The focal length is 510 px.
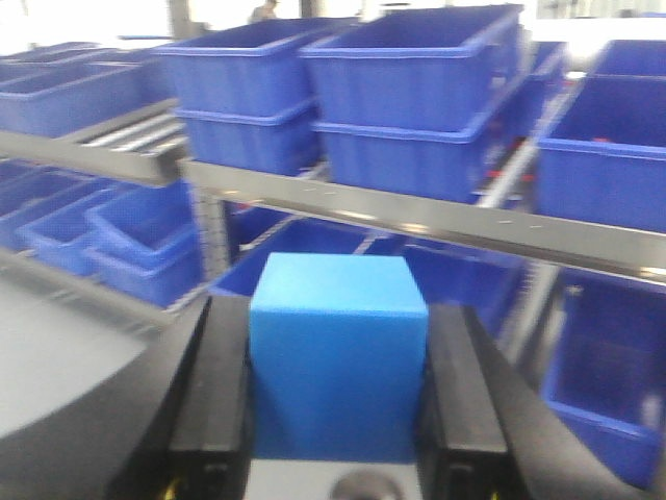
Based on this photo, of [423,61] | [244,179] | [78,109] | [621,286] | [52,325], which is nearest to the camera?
[423,61]

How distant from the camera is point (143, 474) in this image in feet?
0.220

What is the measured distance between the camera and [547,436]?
0.074 m

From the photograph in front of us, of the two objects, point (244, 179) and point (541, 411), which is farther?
point (244, 179)

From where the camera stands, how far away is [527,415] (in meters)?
0.080

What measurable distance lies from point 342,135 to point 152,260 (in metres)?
1.002

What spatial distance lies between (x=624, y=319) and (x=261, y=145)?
980 millimetres

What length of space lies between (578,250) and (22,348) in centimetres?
206.6

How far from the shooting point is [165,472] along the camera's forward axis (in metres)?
0.075

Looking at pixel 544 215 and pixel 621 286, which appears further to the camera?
pixel 621 286

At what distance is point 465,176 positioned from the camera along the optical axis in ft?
3.362

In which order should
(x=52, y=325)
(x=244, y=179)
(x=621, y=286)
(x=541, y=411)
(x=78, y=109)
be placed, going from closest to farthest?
(x=541, y=411)
(x=244, y=179)
(x=621, y=286)
(x=78, y=109)
(x=52, y=325)

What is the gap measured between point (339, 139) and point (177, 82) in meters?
0.426

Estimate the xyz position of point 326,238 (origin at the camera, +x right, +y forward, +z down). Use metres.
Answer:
(0.021, 2.111, 0.049)

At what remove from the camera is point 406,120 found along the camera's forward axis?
1.020 metres

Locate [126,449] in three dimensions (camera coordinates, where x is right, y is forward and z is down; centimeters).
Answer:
(-2.4, 6.4, 2.8)

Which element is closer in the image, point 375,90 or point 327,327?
point 327,327

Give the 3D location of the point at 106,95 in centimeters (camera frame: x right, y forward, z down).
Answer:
(-75.3, 181.7, -46.0)

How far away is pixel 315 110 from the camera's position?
1.196m

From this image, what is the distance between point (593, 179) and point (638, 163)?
0.247 ft

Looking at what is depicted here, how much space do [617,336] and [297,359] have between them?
154.5 cm

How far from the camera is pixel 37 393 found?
190.0cm

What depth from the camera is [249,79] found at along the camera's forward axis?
3.628 ft
